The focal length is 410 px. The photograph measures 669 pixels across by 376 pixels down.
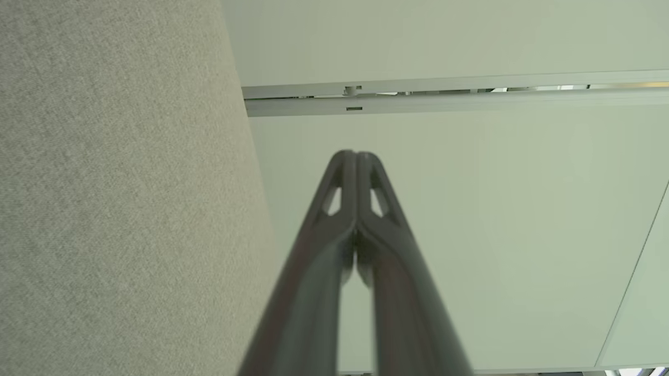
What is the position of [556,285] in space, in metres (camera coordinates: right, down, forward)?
(0.616, 0.270, 1.136)

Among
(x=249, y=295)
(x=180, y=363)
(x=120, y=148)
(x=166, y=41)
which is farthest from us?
(x=249, y=295)

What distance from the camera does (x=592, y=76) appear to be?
2.560ft

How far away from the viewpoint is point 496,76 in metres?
0.796

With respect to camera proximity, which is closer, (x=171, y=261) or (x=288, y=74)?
(x=171, y=261)

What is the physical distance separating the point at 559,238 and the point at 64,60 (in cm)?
112.3

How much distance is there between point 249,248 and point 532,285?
37.40 inches

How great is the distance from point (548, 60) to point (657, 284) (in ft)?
2.513

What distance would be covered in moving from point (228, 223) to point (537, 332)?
3.862 ft

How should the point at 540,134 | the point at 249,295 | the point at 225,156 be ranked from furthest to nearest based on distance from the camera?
1. the point at 540,134
2. the point at 249,295
3. the point at 225,156

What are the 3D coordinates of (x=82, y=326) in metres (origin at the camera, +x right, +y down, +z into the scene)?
(-0.132, 0.073, 0.218)

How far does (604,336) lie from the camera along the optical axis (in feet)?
4.052

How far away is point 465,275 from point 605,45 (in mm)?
672

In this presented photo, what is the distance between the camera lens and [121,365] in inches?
9.86

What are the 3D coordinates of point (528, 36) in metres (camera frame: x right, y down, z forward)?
(0.375, -0.292, 0.744)

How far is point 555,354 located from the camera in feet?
4.212

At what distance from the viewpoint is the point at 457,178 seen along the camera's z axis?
952 millimetres

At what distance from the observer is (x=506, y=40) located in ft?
2.464

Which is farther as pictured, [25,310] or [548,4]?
[548,4]

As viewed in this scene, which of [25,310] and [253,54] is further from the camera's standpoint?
[253,54]

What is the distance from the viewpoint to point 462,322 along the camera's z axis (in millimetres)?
1249

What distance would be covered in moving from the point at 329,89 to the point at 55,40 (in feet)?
2.240

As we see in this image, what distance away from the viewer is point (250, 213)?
487 mm
